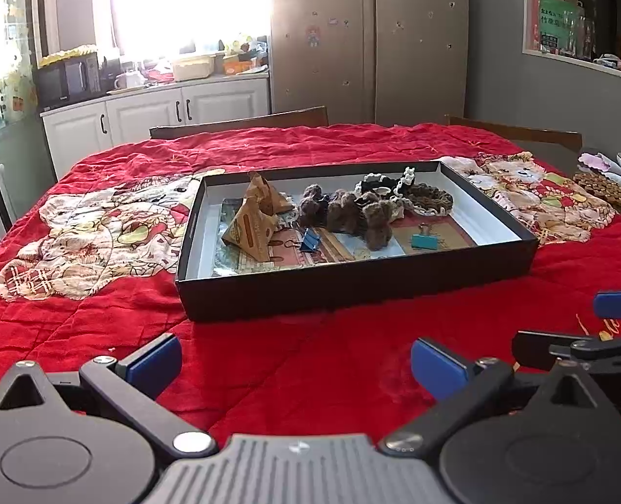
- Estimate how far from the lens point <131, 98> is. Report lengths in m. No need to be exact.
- Looks like 1.65 metres.
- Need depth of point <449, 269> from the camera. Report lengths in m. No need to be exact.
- Somewhere near 0.29 metres.
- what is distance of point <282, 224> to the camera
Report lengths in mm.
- Maybe 374 millimetres.
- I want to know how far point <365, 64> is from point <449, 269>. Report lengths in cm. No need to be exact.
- I get 140 centimetres.
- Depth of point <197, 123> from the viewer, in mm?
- The camera is 1780 millimetres from point <197, 123>.
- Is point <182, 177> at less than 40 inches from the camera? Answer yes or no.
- Yes.
